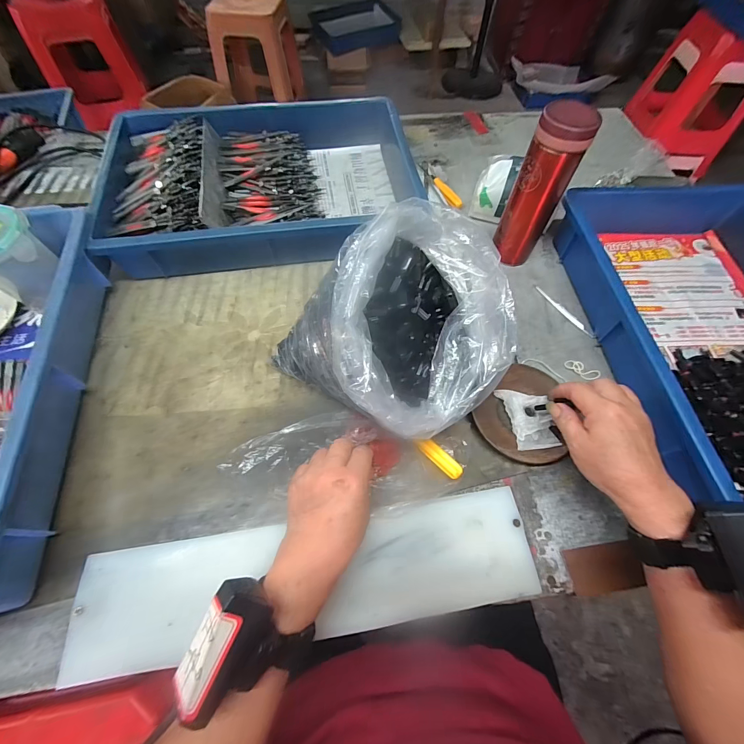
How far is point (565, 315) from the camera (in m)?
0.463
